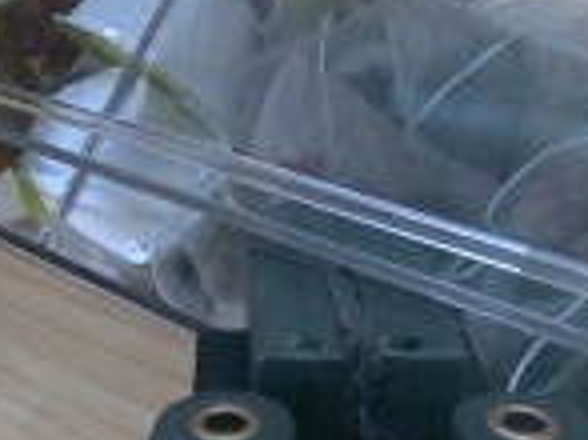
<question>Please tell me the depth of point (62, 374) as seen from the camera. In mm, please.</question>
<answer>Around 247 mm</answer>
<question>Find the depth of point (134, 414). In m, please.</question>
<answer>Around 0.232 m</answer>
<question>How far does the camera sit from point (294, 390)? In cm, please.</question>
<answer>Around 8.0 cm</answer>
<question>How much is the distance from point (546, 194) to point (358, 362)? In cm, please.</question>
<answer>Around 7.7 cm</answer>
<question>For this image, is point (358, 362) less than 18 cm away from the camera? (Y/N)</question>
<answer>Y</answer>
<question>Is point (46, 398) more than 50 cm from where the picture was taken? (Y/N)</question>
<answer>N</answer>
